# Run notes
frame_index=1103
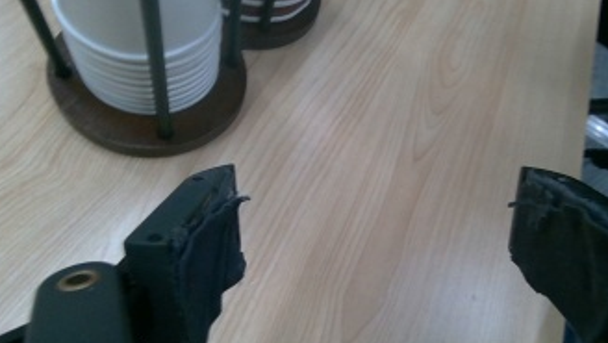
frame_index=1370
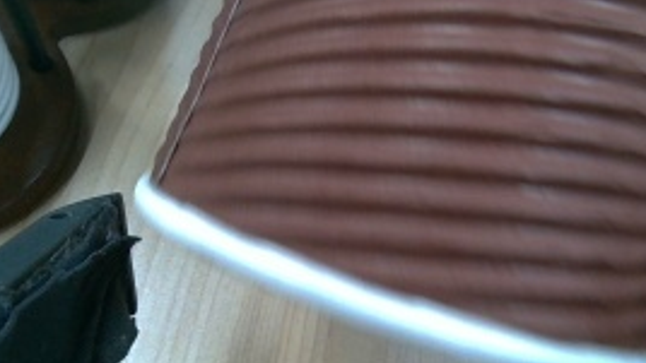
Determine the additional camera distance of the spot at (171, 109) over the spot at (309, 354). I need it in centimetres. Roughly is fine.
I'd say 4 cm.
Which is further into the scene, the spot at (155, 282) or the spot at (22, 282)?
It's the spot at (155, 282).
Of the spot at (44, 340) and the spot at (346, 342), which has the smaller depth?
The spot at (44, 340) sits closer.
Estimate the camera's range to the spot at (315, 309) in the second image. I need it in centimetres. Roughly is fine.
Looks like 18 cm.
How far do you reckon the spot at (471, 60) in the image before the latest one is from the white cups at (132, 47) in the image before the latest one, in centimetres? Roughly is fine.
Looks like 26 cm.
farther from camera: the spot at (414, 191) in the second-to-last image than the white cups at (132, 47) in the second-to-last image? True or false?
True.
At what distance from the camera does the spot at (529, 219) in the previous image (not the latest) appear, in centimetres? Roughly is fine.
I'd say 9 cm.
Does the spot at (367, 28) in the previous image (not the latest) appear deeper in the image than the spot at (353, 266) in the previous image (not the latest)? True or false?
True.
